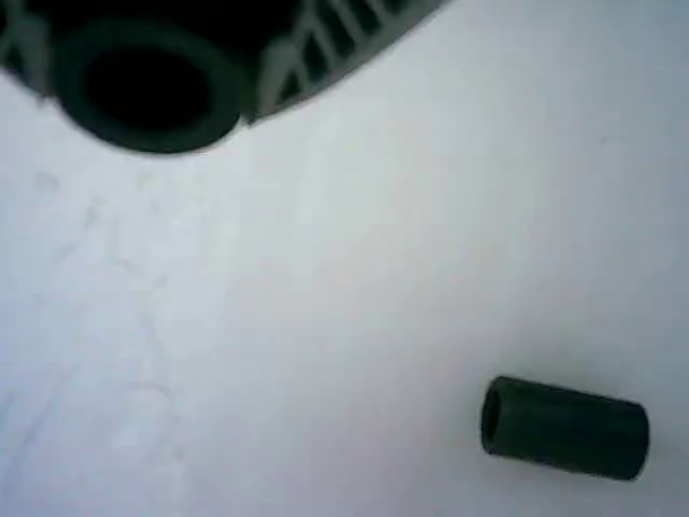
I'd like the distance from the camera to the surface at (186, 494).
26 cm

How much distance separates the camera from the surface at (222, 189)?
26 cm

Looking at this photo, what's the depth of the surface at (518, 317)?
26 cm

How far is the surface at (222, 189) from the surface at (166, 281)?
6 cm

How far from the camera would you say the surface at (166, 281) is?
26 cm

